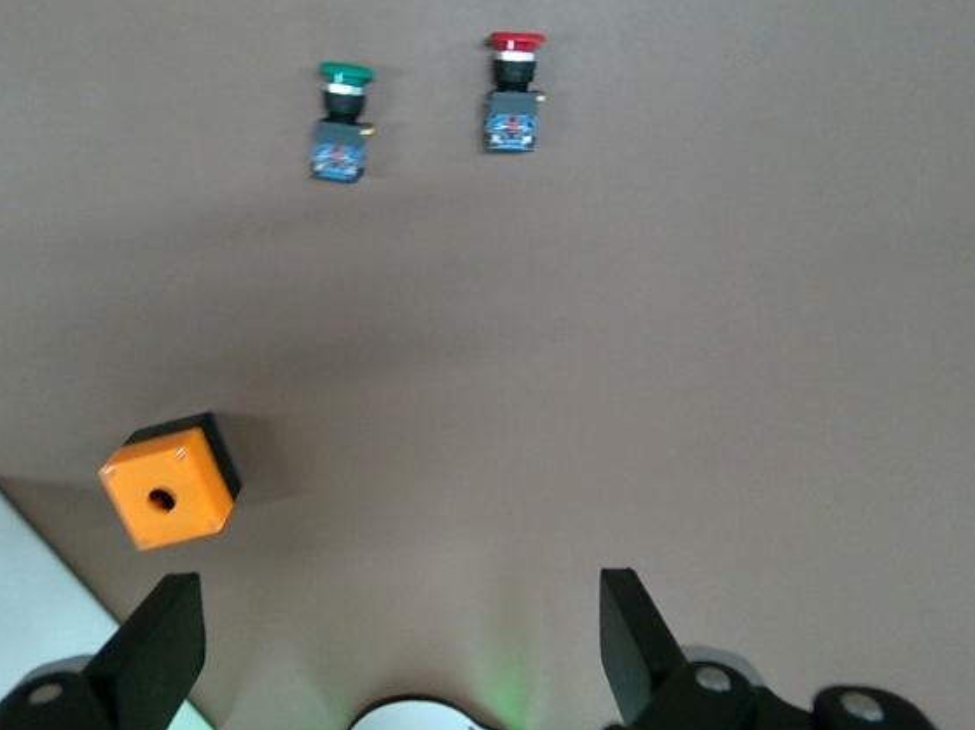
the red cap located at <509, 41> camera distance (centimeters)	45.2
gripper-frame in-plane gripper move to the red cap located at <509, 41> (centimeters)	right by 5.6, up by 22.3
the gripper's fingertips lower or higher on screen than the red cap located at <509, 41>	lower
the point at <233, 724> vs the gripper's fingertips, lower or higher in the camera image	lower
